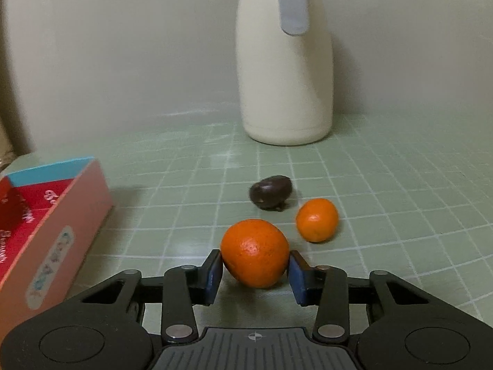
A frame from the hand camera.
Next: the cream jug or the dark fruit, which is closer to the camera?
the dark fruit
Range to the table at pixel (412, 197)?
0.219 m
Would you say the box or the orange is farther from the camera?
the box
